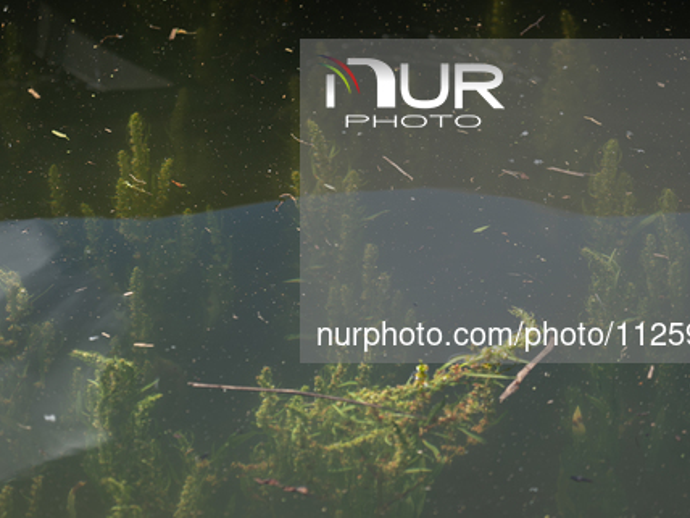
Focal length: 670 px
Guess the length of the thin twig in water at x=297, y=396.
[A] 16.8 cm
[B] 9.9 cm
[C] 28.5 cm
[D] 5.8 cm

C

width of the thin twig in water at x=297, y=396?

0.6 cm

